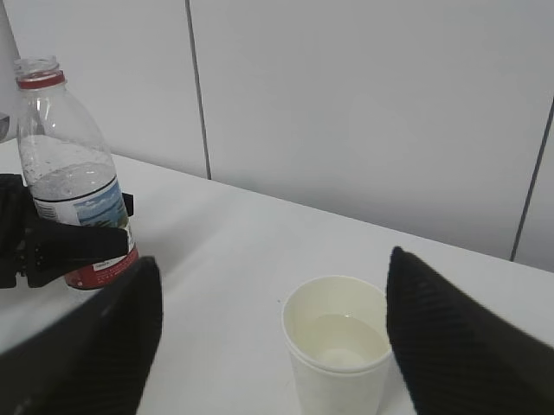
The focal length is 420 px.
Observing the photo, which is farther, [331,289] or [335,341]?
[335,341]

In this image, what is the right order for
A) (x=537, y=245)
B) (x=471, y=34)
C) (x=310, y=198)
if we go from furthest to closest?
1. (x=310, y=198)
2. (x=537, y=245)
3. (x=471, y=34)

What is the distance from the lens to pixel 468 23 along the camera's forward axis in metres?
0.388

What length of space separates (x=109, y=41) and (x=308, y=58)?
0.313 metres

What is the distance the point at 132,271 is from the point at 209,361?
0.272m

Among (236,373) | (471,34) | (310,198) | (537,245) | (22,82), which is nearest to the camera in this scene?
(22,82)

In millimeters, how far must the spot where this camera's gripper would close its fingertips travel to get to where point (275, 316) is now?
281

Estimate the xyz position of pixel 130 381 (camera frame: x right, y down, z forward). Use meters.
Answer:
(-0.034, 0.043, 0.097)

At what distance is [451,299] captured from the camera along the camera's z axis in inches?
3.57

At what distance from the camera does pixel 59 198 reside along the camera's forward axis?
1.054 ft

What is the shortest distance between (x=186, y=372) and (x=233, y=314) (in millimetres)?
67

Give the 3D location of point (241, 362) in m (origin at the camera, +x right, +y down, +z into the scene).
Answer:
(-0.031, 0.139, 0.347)

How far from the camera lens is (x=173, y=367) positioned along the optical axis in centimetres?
34.7

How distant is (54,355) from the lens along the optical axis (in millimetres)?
73

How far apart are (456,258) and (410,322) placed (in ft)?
1.221

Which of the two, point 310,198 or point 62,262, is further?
point 310,198

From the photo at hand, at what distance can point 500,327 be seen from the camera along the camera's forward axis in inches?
3.18

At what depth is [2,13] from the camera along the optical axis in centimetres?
71.8

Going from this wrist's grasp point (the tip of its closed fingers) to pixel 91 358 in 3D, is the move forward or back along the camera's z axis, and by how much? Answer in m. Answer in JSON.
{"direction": "back", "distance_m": 0.043}

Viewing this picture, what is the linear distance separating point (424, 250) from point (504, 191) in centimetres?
10.1

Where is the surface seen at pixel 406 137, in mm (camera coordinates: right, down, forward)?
(140, -59, 467)

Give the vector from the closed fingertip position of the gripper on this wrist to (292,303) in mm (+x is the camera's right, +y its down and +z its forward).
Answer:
(10, 48, 161)

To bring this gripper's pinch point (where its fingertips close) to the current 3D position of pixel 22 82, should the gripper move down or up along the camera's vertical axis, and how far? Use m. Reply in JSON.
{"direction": "up", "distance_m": 0.101}

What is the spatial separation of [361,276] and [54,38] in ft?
1.938

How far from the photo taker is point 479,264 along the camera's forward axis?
1.414ft

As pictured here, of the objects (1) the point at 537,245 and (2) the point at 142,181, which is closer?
(1) the point at 537,245

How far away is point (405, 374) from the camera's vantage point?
108 mm
